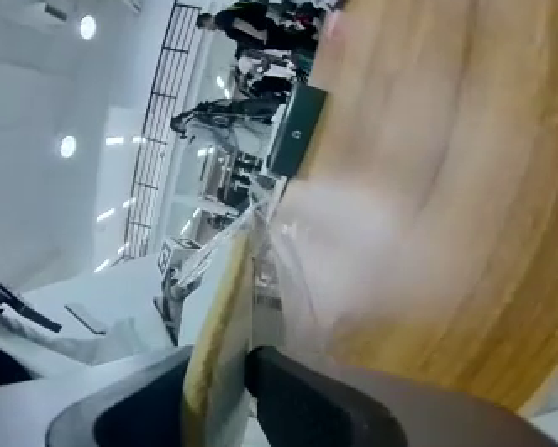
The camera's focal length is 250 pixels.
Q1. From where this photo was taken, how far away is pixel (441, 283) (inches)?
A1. It's 6.1 inches away.

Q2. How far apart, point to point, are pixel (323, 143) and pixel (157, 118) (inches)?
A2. Roughly 249.0 inches.

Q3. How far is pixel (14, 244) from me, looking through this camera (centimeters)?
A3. Approximately 324.7 centimeters.

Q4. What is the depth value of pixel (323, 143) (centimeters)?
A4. 52.1 centimeters.

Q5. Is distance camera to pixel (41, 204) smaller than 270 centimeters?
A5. no

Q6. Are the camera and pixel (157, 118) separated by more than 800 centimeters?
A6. no

